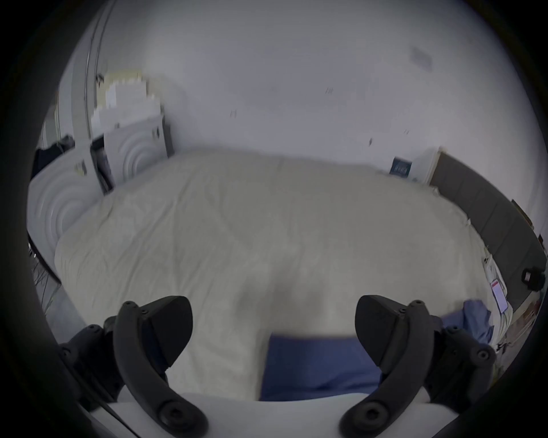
Query: How do point (281, 86) and point (319, 194) compare, which is closer to the camera? Tell me briefly.
Result: Of point (319, 194) and point (281, 86), the one nearer the lens is point (319, 194).
Query: Work out whether point (285, 97) or point (298, 210) is the more distant one. Tell me briefly.
Result: Looking at point (285, 97) and point (298, 210), the one further back is point (285, 97).
Query: what's the real distance point (285, 97) to point (319, 194)
Tell me briefly.
Result: The vector from point (285, 97) to point (319, 194) has a length of 76.1 cm.
Query: does point (324, 355) exceed 40 cm in distance from the camera
Result: No.
Query: Tell me how far into the scene point (177, 246) sits, measured from the camera. Tell me briefly.
Result: The distance between the lens and point (177, 246) is 37.3 cm.
